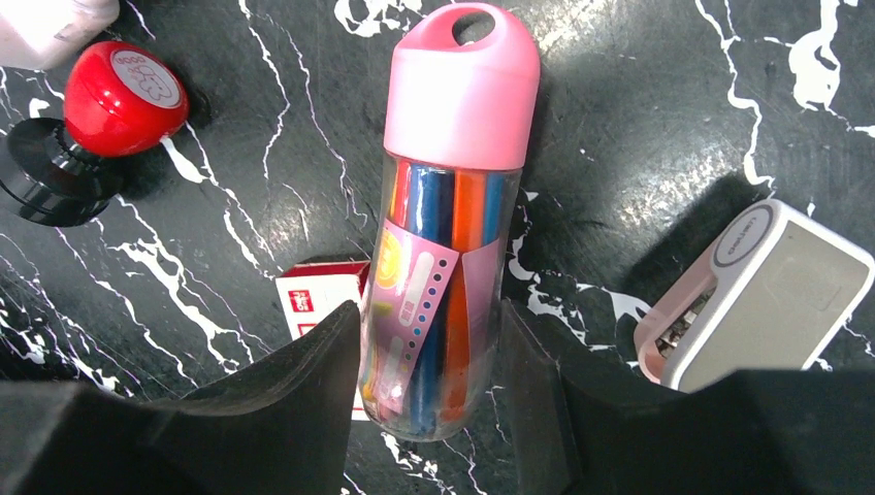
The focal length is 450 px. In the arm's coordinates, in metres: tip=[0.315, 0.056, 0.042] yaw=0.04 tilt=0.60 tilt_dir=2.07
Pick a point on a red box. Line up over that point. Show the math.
Red box: at (315, 293)
Going straight down, the gripper lands at: (414, 304)
Gap right in the image: about -0.046 m
Gap up in the image: about -0.007 m, ignoring height (the point only appears above the landing spot because of the viewpoint)
Image right, in the arm's axes = (cos(yaw), sin(yaw)) = (cos(0.04), sin(0.04)) = (0.999, 0.040)
Image up, in the arm's axes = (-sin(yaw), cos(yaw)) = (-0.040, 0.999)
Move = gap right * image right + gap up * image up = -0.046 * (0.999, 0.040) + (-0.007) * (-0.040, 0.999) = (-0.046, -0.009) m
Goal = tip + move = (0.315, 0.056) + (-0.046, -0.009) = (0.269, 0.047) m
Distance to move = sqrt((-0.046)^2 + (-0.009)^2) = 0.047 m
Lined up before moving (within 0.02 m)? 0.047 >= 0.02, so no
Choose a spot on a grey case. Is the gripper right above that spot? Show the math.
Grey case: at (769, 293)
Going straight down, the gripper lands at: (414, 304)
Gap right in the image: about 0.098 m
Gap up in the image: about 0.019 m
Image right, in the arm's axes = (cos(yaw), sin(yaw)) = (cos(0.04), sin(0.04)) = (0.999, 0.040)
Image up, in the arm's axes = (-sin(yaw), cos(yaw)) = (-0.040, 0.999)
Move = gap right * image right + gap up * image up = 0.098 * (0.999, 0.040) + 0.019 * (-0.040, 0.999) = (0.097, 0.023) m
Goal = tip + move = (0.315, 0.056) + (0.097, 0.023) = (0.412, 0.079) m
Distance to move = sqrt(0.097^2 + 0.023^2) = 0.100 m
Lined up (within 0.02 m)? 0.100 >= 0.02, so no
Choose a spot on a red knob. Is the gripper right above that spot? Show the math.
Red knob: at (118, 98)
Going straight down, the gripper lands at: (414, 304)
Gap right in the image: about -0.103 m
Gap up in the image: about 0.066 m
Image right, in the arm's axes = (cos(yaw), sin(yaw)) = (cos(0.04), sin(0.04)) = (0.999, 0.040)
Image up, in the arm's axes = (-sin(yaw), cos(yaw)) = (-0.040, 0.999)
Move = gap right * image right + gap up * image up = -0.103 * (0.999, 0.040) + 0.066 * (-0.040, 0.999) = (-0.106, 0.062) m
Goal = tip + move = (0.315, 0.056) + (-0.106, 0.062) = (0.209, 0.118) m
Distance to move = sqrt((-0.106)^2 + 0.062^2) = 0.123 m
Lined up (within 0.02 m)? 0.123 >= 0.02, so no
